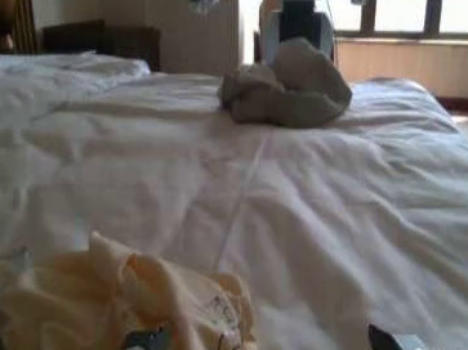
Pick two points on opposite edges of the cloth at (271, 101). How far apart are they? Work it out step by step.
Real size ≈ 28.5 cm
Opposite edges: (236, 121), (333, 67)
Apparent size = √((333 − 236)² + (121 − 67)²) = 111 px
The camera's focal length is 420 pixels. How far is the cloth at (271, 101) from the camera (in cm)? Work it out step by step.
Distance from the camera = focal length × real size ÷ apparent size = 420 × 28.5 ÷ 111 = 107.8 cm
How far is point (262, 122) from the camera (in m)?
1.02
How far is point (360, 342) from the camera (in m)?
0.37
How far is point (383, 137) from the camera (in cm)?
88.1
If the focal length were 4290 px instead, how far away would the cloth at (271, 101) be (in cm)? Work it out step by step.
Distance from the camera = focal length × real size ÷ apparent size = 4290 × 28.5 ÷ 111 = 1101.5 cm
